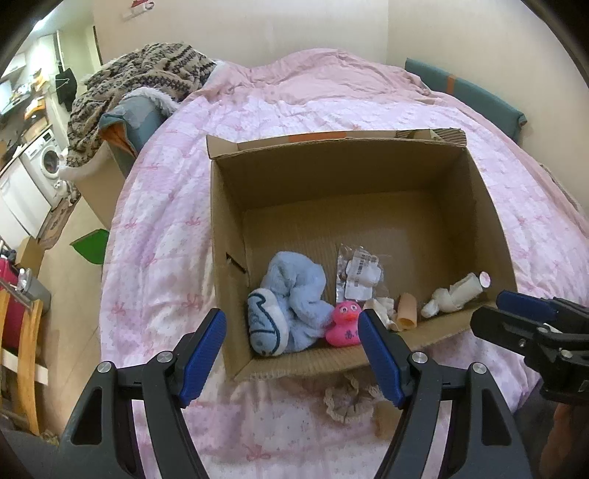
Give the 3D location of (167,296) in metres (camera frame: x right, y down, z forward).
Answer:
(-0.160, 0.059, 0.257)

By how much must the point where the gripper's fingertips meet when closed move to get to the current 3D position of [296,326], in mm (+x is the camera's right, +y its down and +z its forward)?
(4, 37, 76)

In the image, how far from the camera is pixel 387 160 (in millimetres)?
215

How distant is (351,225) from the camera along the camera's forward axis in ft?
0.88

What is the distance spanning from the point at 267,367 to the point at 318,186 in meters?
0.20

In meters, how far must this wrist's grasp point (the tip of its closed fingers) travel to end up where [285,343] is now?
0.08

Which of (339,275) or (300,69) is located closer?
(339,275)

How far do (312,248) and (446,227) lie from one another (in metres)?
0.19

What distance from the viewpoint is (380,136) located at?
1.130 feet

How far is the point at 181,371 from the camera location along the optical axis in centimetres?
6.6

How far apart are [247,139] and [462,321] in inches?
21.34

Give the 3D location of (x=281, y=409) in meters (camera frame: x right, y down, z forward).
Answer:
(-0.010, 0.154, 0.183)

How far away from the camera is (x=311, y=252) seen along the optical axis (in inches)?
10.24

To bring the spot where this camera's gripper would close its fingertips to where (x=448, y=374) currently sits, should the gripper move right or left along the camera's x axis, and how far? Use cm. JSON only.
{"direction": "right", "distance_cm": 6.1}

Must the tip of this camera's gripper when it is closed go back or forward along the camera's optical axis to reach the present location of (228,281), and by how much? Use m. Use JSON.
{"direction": "forward", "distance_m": 0.045}

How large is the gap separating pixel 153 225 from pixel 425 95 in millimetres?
1303

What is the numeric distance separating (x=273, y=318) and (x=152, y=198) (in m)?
0.28

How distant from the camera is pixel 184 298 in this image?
26.0cm

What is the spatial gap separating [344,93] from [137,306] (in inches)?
41.76

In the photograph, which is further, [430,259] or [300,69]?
[300,69]

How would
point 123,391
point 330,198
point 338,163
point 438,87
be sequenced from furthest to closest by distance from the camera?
point 438,87 → point 330,198 → point 338,163 → point 123,391

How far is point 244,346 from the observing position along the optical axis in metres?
0.18

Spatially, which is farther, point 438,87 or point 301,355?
point 438,87

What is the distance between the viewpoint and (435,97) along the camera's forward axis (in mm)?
755

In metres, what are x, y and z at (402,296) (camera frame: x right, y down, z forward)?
(0.127, 0.052, 0.236)

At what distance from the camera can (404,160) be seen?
0.21 meters

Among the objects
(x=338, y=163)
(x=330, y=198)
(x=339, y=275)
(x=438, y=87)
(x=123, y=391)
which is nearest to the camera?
(x=123, y=391)
